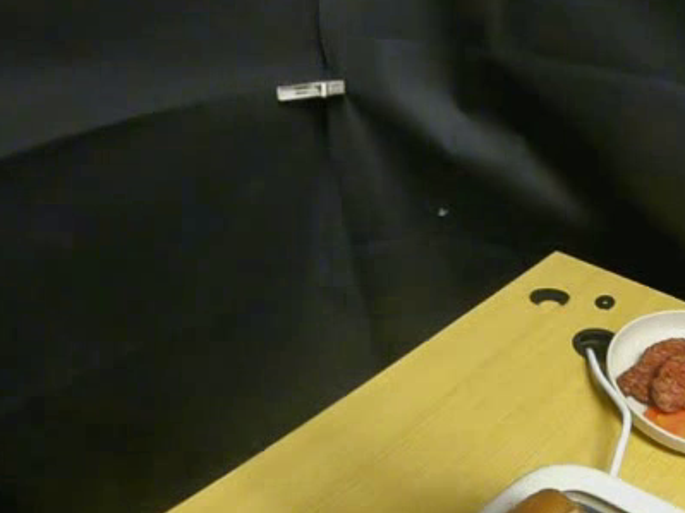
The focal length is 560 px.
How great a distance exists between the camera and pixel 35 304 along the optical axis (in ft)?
2.018

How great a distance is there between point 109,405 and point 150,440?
0.096 meters

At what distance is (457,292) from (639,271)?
0.335 meters

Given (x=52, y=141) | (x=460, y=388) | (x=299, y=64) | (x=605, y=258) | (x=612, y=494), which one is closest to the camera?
(x=612, y=494)

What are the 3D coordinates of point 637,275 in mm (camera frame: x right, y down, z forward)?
(364, 20, 633)

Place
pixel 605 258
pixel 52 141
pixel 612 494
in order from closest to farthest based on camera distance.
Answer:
pixel 612 494, pixel 52 141, pixel 605 258

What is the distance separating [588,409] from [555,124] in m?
0.407

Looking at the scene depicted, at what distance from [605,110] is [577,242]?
207mm

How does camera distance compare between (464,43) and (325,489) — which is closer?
(325,489)

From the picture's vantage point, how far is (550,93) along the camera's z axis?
630 mm

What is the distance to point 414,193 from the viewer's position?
0.850 metres

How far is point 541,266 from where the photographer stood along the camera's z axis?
2.183 ft

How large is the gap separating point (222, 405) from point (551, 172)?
0.611 metres

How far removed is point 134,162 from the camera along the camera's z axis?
65.4cm

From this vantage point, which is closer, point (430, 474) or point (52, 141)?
point (430, 474)

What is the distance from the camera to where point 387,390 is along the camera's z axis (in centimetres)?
50.4

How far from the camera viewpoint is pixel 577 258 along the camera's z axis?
699mm

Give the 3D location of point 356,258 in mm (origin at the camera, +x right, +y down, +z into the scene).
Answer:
(21, 3, 915)

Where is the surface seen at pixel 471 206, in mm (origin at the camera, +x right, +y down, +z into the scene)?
(185, -86, 810)

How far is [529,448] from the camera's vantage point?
1.311 feet

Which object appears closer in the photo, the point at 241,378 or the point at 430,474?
the point at 430,474

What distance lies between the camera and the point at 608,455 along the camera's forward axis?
0.373m

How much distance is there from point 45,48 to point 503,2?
543 millimetres
